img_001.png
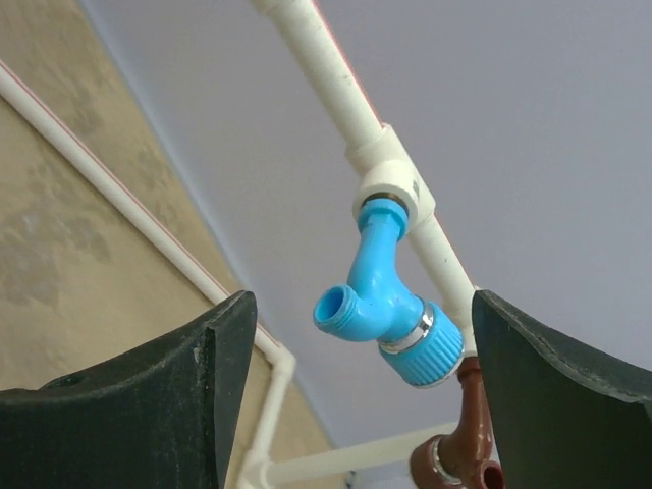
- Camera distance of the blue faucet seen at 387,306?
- 18.9 cm
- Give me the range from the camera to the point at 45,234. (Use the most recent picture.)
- 48.8 cm
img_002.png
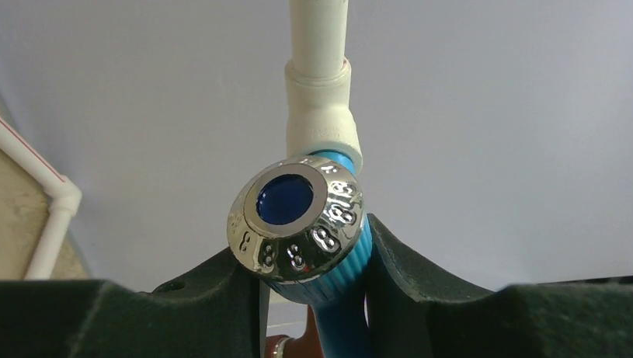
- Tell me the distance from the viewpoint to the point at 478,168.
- 58.7 cm
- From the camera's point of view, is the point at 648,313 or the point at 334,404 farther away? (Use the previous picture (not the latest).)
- The point at 334,404
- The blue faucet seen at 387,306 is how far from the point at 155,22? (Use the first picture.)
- 64.9 cm
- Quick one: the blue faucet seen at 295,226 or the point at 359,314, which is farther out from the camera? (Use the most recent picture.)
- The point at 359,314
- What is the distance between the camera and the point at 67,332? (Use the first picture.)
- 46.7 cm
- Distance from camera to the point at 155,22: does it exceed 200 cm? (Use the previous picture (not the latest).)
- Nope
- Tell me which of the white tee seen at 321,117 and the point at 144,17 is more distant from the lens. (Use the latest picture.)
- The point at 144,17
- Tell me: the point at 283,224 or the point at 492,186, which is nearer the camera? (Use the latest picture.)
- The point at 283,224
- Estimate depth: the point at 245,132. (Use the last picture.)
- 52.3 cm
